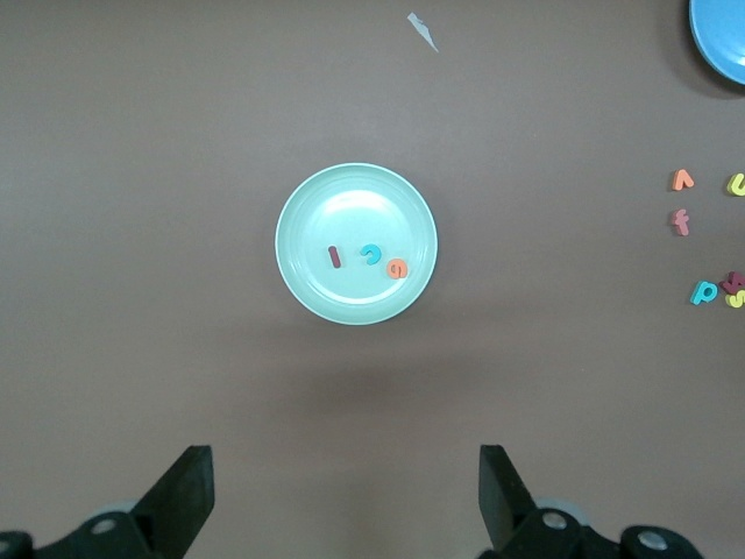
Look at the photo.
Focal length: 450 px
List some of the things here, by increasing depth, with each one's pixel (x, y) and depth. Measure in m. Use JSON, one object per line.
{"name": "mint green plate", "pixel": [356, 243], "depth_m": 0.567}
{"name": "orange letter", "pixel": [397, 268], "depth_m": 0.569}
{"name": "blue letter", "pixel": [706, 291], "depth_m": 0.576}

